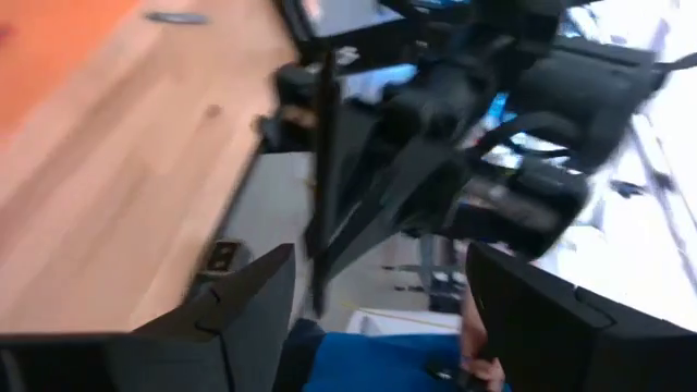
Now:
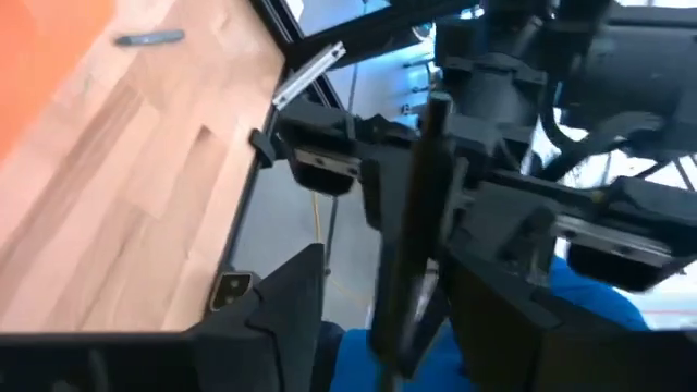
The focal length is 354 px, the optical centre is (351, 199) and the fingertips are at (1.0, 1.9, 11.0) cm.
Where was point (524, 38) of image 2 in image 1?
[493, 48]
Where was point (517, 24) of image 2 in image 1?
[488, 36]
